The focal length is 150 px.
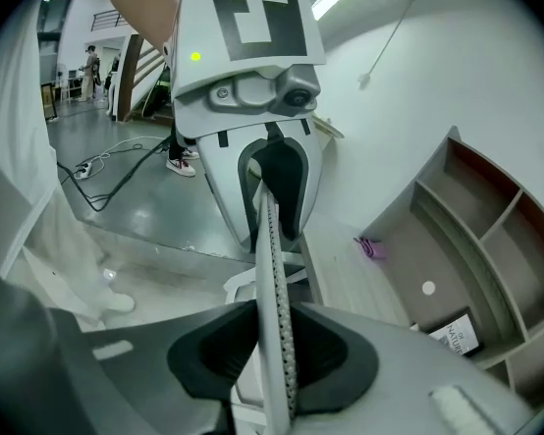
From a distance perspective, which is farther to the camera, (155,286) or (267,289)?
(155,286)

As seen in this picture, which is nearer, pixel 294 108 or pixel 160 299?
pixel 294 108

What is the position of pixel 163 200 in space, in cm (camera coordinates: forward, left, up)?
(85.3, 71.1, 11.9)

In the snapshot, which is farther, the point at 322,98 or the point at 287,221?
the point at 322,98

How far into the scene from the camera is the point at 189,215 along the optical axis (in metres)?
0.85

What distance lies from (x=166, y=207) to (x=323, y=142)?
3.415 feet

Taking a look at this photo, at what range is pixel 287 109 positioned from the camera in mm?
96

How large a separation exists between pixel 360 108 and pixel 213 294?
1676 millimetres

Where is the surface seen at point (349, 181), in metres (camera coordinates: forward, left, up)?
(0.897, -0.500, 0.242)

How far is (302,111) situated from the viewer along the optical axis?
106 mm

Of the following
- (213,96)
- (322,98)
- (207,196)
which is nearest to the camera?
(213,96)

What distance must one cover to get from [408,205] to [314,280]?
52.6cm

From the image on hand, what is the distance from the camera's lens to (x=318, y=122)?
67.9cm

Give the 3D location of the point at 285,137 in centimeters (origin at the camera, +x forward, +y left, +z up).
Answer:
(11.1, -1.0, 6.3)

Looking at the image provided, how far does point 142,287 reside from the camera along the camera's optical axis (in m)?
0.66

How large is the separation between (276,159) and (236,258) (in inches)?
28.23

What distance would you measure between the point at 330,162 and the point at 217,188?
1.22 meters

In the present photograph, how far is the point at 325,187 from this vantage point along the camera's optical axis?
1.11 metres

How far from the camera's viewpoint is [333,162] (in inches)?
42.85

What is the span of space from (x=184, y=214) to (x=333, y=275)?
0.87m

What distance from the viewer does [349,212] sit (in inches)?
33.04

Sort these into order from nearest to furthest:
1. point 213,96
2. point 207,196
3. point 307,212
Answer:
point 213,96
point 307,212
point 207,196

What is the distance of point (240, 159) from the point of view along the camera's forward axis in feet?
0.33
